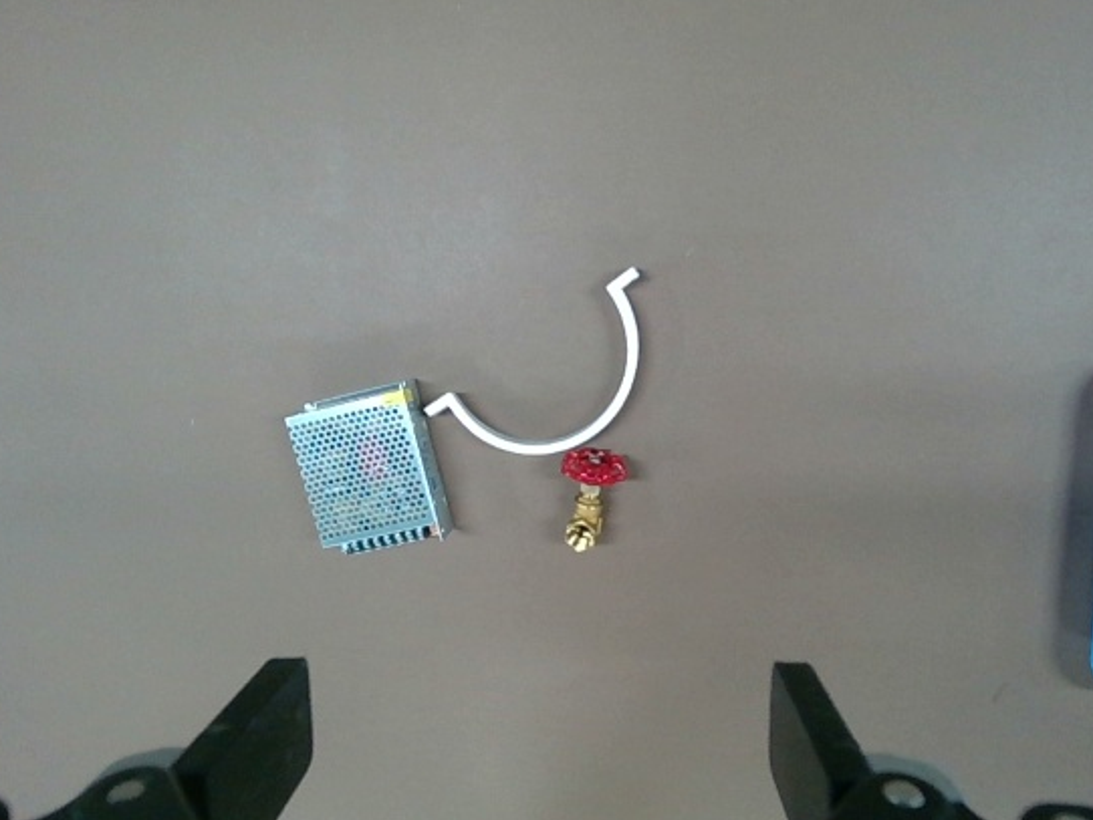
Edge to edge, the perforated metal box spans 0.103 m.
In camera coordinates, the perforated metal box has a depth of 0.610 m.
